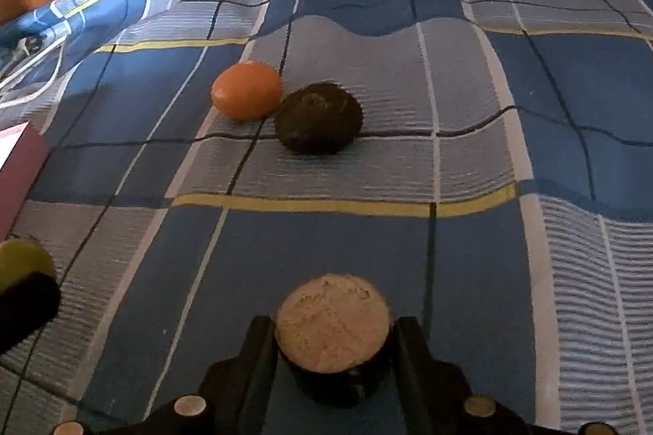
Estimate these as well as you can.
Q1. State whether the dark round fruit near (317, 118) lies to the right or left of the green fruit near (13, 259) as seen in the image.
A1. right

Q2. Seen from the camera, does the green fruit near (13, 259) have to move closer or farther to get over to the dark round fruit near (317, 118)?
A2. farther

Q3. Picture-wise, does getting the green fruit near (13, 259) to the dark round fruit near (317, 118) require moving it down or up?
A3. up

Q4. Does the dark round fruit near (317, 118) have a width below 2.7cm?
A4. no

